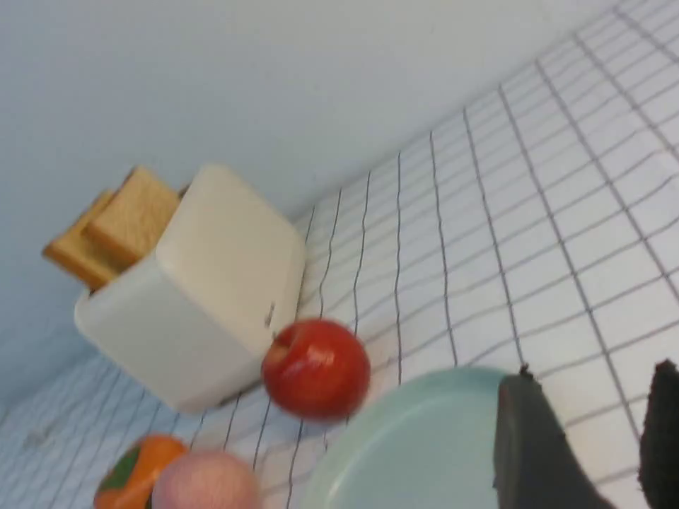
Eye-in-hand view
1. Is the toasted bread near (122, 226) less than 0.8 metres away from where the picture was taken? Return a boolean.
true
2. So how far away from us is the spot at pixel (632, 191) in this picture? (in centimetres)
roughly 44.5 centimetres
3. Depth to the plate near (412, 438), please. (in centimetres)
roughly 40.6 centimetres
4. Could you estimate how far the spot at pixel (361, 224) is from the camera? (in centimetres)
roughly 71.3 centimetres
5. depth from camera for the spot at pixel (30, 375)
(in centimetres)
roughly 110.8 centimetres
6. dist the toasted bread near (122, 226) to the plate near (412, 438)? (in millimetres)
roughly 303 millimetres
